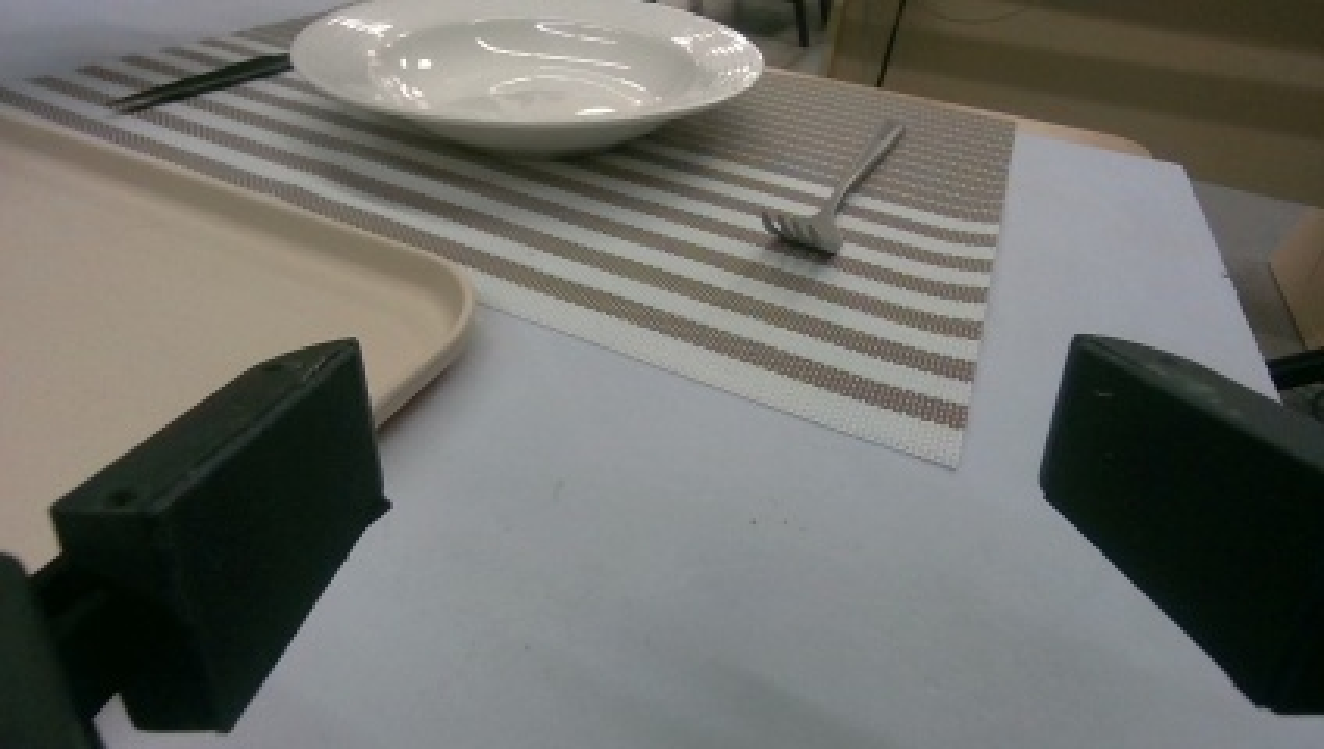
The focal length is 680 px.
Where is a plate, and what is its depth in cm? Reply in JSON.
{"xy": [526, 76], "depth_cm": 36.5}
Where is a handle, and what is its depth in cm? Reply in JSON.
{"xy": [888, 132], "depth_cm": 35.5}
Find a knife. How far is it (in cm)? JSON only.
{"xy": [263, 67], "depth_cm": 36.9}
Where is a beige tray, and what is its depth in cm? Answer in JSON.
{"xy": [173, 279], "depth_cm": 21.2}
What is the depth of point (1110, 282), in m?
0.25
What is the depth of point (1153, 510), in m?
0.08
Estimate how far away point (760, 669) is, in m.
0.13
